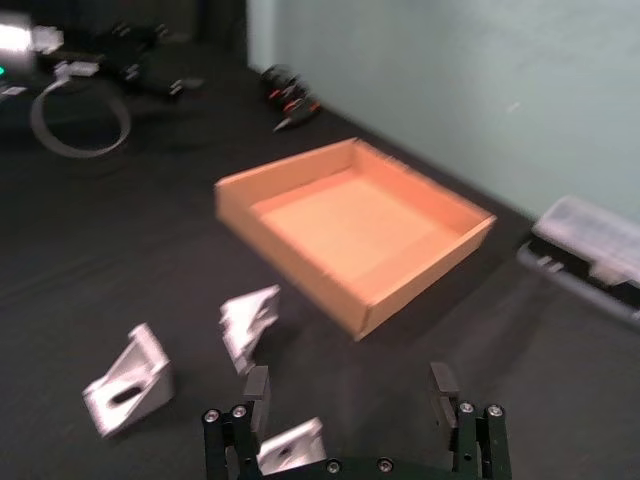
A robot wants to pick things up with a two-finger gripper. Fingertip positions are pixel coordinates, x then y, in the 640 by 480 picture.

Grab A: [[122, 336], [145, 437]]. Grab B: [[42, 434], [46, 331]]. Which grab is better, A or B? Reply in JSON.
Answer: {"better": "A", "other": "misses"}

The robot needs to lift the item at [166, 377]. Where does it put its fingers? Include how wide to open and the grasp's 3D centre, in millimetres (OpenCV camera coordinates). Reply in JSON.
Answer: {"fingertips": [[108, 337], [181, 424]], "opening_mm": 82, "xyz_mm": [-110, 85, 243]}

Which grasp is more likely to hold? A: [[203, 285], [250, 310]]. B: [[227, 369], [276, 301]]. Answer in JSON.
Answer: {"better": "B", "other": "finger_hits_object"}

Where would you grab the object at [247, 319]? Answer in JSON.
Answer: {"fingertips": [[218, 314], [274, 337]]}

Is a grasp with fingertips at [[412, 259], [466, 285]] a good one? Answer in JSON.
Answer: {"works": true}

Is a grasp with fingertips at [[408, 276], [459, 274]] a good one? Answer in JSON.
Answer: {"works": false, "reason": "slips"}

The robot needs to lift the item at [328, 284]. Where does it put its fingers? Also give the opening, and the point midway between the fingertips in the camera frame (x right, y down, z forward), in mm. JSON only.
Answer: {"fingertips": [[411, 259], [459, 292]], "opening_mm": 54, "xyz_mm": [109, 33, 371]}

